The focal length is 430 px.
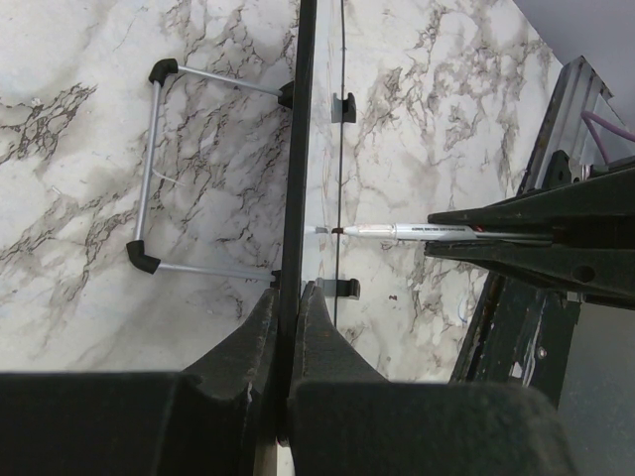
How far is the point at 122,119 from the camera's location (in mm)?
294

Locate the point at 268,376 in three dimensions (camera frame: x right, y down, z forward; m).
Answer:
(-0.009, 0.025, 0.076)

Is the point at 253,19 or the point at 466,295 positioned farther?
the point at 466,295

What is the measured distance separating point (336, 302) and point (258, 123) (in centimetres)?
16.0

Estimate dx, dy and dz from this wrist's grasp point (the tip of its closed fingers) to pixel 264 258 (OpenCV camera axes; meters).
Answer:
(-0.031, -0.005, 0.177)

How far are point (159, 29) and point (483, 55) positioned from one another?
412 millimetres

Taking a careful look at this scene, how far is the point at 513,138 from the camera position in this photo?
1.785ft

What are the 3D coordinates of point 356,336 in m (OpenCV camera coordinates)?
(0.032, 0.082, 0.355)

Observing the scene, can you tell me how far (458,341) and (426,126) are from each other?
0.225 meters

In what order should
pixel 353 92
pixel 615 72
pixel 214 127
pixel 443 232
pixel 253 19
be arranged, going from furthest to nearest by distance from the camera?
pixel 615 72, pixel 353 92, pixel 253 19, pixel 214 127, pixel 443 232

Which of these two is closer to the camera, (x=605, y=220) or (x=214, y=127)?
(x=605, y=220)

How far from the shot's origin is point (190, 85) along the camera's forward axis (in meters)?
0.326

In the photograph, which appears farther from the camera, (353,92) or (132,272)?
(353,92)

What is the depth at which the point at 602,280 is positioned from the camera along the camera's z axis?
0.191 m

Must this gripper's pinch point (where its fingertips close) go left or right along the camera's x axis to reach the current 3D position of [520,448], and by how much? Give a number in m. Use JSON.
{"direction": "right", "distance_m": 0.025}

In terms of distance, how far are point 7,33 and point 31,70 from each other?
0.027m

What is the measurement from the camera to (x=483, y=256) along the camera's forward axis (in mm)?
225

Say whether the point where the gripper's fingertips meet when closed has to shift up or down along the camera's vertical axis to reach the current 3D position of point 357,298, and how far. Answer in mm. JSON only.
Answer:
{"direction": "down", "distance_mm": 28}

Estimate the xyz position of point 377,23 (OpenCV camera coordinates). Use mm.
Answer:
(64, -229, 459)

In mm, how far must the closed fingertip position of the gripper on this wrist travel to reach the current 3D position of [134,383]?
114

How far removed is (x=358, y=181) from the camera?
1.292 feet

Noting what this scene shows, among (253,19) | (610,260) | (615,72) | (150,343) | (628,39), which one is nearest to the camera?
(610,260)

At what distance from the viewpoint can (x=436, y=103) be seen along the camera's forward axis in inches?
18.87

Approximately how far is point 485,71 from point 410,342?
0.370 m

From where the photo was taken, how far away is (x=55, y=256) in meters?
0.255

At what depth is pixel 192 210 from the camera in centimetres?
30.5
